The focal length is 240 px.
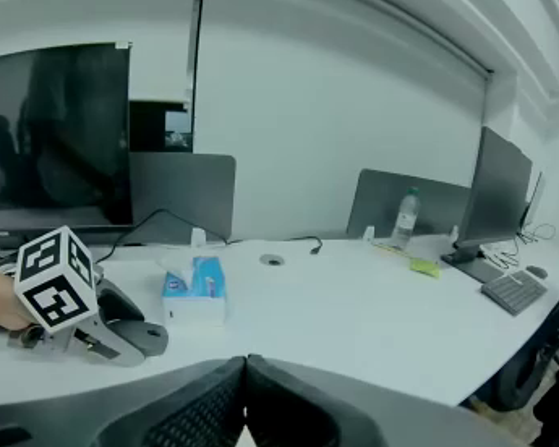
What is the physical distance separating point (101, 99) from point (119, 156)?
10.9 centimetres

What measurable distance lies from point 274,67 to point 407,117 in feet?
2.33

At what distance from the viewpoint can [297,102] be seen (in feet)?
2.93

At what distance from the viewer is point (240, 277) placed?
21.33 inches

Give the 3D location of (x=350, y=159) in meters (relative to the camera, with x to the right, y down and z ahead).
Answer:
(0.317, -0.283, 1.064)

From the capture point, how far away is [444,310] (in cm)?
52.1

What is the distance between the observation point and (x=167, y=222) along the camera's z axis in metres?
0.60

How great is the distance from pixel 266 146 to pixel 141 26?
24.05 inches

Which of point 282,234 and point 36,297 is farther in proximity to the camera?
point 282,234

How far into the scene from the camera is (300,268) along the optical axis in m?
0.63

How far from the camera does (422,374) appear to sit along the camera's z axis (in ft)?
1.10

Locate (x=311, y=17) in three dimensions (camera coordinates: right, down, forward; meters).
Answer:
(0.143, -0.798, 0.798)

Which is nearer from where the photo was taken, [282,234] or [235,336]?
[235,336]

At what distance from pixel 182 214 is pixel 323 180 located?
641 mm

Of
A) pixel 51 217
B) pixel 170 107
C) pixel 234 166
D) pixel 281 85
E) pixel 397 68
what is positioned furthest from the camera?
pixel 397 68

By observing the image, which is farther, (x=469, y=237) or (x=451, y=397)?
(x=469, y=237)

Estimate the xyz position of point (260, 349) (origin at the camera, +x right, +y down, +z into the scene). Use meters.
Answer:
(-0.028, 0.198, 0.357)

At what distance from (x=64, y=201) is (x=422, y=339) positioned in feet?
2.46

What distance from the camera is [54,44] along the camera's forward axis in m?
0.51

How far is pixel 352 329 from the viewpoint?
16.92 inches

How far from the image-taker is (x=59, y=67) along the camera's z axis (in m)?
0.29

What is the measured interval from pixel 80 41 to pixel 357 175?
1202 mm

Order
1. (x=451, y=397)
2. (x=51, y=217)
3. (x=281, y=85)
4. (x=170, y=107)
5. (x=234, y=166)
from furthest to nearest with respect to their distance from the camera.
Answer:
(x=281, y=85), (x=170, y=107), (x=234, y=166), (x=51, y=217), (x=451, y=397)
